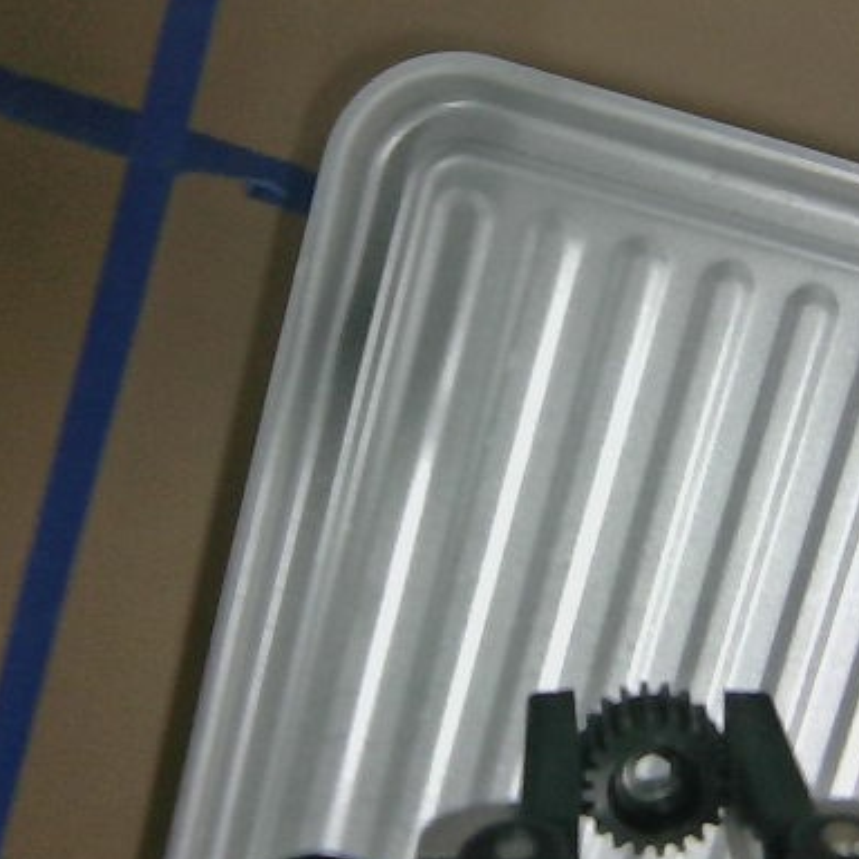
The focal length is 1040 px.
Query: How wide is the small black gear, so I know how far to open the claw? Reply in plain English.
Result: Roughly 1.9 cm.
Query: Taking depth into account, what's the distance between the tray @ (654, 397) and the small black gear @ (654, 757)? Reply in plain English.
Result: Around 10.0 cm.
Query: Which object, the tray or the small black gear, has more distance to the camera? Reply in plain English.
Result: That would be the tray.
